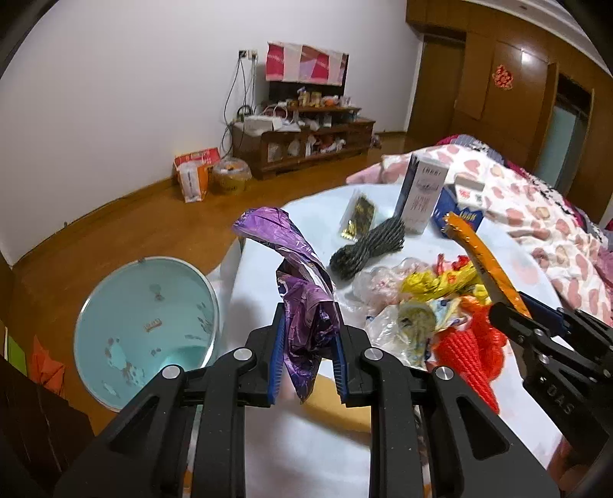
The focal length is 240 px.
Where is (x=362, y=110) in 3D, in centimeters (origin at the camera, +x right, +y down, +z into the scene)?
(74.2, -187.6, 268.5)

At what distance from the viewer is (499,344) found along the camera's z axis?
0.18 m

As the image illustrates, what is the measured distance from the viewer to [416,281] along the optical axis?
0.22m

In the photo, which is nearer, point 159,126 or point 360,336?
point 360,336

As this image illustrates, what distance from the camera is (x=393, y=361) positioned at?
7.0 cm

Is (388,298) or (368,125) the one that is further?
(368,125)

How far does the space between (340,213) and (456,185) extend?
216mm

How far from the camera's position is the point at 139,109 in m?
1.14

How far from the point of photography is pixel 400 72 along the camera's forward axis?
8.695 ft

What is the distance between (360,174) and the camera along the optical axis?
1050mm

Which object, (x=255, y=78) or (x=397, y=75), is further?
(x=397, y=75)

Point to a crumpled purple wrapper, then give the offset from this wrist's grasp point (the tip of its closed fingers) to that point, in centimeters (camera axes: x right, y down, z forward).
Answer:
(303, 268), offset (-0.2, -2.5, 0.9)

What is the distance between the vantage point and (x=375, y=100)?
8.915 feet

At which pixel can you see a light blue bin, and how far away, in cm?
(134, 291), 29.6 cm

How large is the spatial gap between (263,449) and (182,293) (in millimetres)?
267

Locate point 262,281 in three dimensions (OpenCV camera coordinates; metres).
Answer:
(-0.051, 0.034, 0.269)

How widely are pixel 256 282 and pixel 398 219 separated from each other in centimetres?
20.8

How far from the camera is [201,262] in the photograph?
1117 millimetres

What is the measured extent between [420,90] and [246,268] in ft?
14.58
